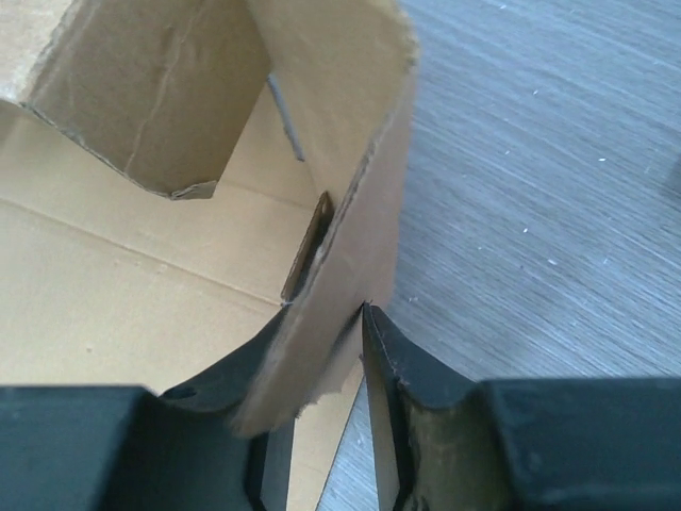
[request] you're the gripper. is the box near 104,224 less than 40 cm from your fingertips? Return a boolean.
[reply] True
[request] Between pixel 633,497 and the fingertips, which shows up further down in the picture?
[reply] Pixel 633,497
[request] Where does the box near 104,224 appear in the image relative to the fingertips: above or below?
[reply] Above
